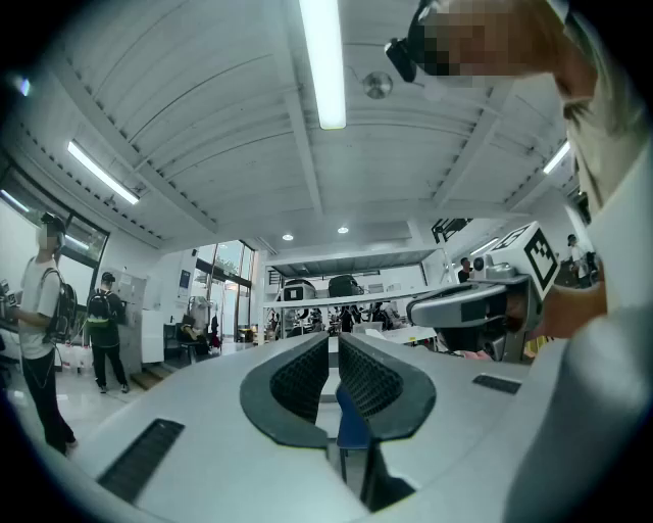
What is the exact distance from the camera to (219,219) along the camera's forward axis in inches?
94.62

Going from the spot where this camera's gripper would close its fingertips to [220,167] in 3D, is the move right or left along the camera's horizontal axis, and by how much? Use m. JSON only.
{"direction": "left", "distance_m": 1.361}

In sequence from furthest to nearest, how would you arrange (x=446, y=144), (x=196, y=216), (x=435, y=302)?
(x=196, y=216) > (x=446, y=144) > (x=435, y=302)

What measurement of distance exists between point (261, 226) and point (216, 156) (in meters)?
1.354

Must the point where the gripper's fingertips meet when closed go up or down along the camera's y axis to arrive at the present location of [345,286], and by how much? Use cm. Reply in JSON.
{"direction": "down", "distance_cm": 24.9}

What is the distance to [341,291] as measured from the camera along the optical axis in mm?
1717

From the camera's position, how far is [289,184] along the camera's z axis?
6.389 ft

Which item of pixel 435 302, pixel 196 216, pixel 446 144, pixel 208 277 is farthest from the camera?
pixel 208 277

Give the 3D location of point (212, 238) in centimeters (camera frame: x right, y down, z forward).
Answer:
(-232.0, -41.6, 258.7)

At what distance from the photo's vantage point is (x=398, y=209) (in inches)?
94.81

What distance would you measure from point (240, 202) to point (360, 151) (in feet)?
6.183

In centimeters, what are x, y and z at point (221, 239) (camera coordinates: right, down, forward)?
(-208.0, -38.5, 258.0)

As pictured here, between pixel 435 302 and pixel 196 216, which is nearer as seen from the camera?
pixel 435 302

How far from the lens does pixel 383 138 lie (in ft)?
4.593

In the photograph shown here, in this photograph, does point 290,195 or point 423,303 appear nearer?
point 423,303

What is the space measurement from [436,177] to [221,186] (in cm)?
309.0

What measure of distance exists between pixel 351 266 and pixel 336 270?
0.241 m

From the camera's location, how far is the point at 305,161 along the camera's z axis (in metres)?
1.441

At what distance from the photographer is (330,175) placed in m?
1.873

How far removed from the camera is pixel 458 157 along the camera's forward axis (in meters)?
1.486

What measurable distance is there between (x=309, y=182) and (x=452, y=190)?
6.871 ft

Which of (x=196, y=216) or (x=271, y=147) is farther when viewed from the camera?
(x=196, y=216)

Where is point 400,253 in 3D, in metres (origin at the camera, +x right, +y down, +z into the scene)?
(0.780, -0.066, 1.648)

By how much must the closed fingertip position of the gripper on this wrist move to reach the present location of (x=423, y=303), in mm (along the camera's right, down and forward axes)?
(92, -6, 39)

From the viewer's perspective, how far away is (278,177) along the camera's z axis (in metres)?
1.810

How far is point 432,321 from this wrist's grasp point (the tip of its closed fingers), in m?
0.104

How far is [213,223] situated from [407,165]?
130.36 inches
